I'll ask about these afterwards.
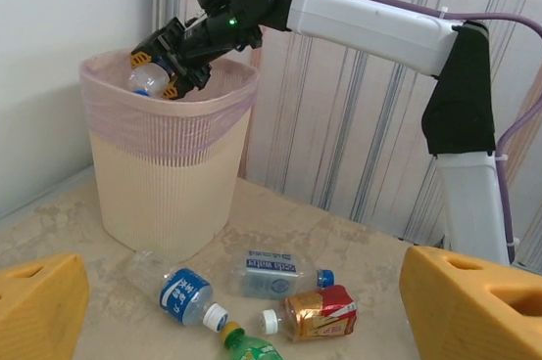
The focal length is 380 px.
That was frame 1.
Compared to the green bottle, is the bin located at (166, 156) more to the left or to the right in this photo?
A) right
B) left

B)

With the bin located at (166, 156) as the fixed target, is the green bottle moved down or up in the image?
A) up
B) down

A)

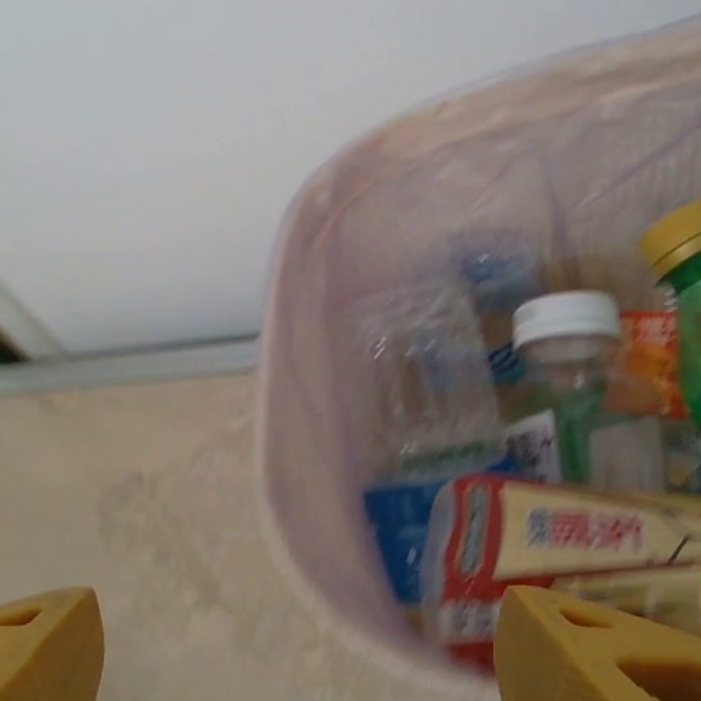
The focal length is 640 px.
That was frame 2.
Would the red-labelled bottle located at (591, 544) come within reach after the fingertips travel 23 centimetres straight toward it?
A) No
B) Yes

B)

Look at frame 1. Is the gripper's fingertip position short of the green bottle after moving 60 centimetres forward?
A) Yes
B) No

B)

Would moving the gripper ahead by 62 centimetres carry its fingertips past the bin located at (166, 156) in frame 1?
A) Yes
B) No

A)

